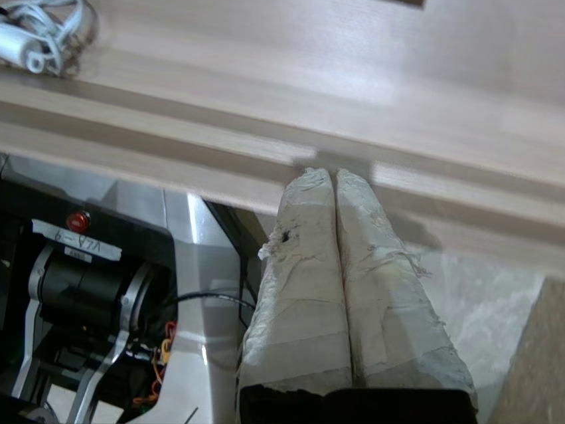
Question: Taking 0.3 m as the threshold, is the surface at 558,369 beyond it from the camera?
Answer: Yes

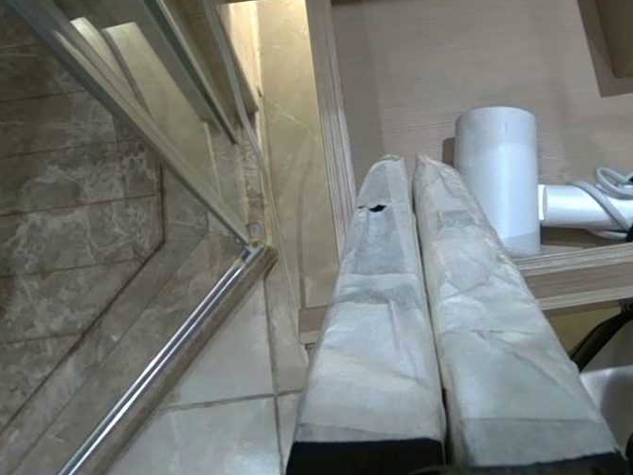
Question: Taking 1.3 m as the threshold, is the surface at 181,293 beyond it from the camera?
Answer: No

